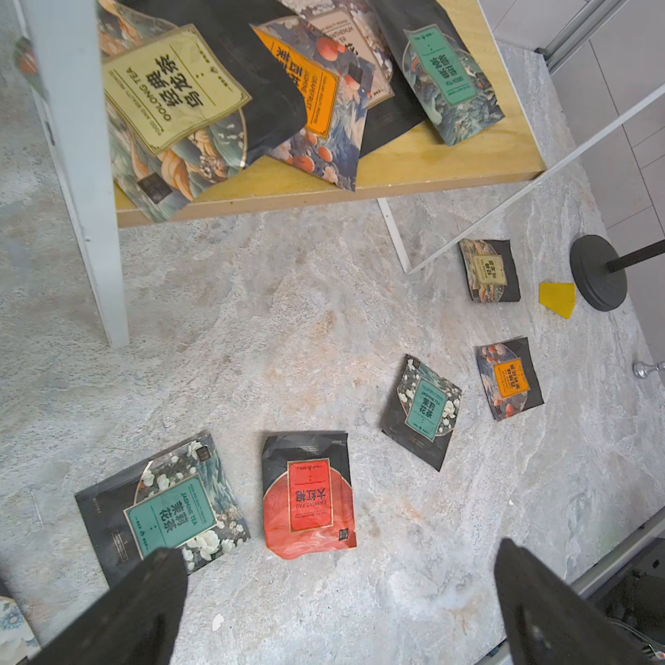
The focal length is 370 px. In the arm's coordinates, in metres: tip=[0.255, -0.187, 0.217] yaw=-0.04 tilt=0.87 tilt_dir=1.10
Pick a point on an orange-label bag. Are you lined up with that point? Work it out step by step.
Orange-label bag: pixel (315, 92)
Where the gripper would land if lowered straight down: (218, 504)
Offset right in the picture: about 0.001 m
Offset up in the picture: about 0.180 m
Picture right, in the arm's axes = (cos(yaw), sin(yaw)) = (cos(-0.04), sin(-0.04)) = (0.999, -0.040)
Picture up, in the arm's axes = (-sin(yaw), cos(yaw)) = (0.040, 0.999)
Move = offset right * picture right + offset up * picture up = 0.001 * (0.999, -0.040) + 0.180 * (0.040, 0.999) = (0.008, 0.180) m
Goal = tip + move = (0.255, -0.187) + (0.008, 0.180) = (0.263, -0.007) m
Length of the move = sqrt(0.008^2 + 0.180^2) = 0.180 m
Lined up (within 0.02 m)? 0.180 >= 0.02, so no
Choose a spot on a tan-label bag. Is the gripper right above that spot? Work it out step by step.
Tan-label bag: pixel (176, 87)
Where the gripper would land if lowered straight down: (218, 504)
Offset right in the picture: about -0.056 m
Offset up in the picture: about 0.156 m
Picture right, in the arm's axes = (cos(yaw), sin(yaw)) = (cos(-0.04), sin(-0.04)) = (0.999, -0.040)
Picture up, in the arm's axes = (-sin(yaw), cos(yaw)) = (0.040, 0.999)
Move = offset right * picture right + offset up * picture up = -0.056 * (0.999, -0.040) + 0.156 * (0.040, 0.999) = (-0.050, 0.158) m
Goal = tip + move = (0.255, -0.187) + (-0.050, 0.158) = (0.205, -0.029) m
Length of the move = sqrt((-0.050)^2 + 0.158^2) = 0.166 m
Lined up (within 0.02 m)? 0.166 >= 0.02, so no
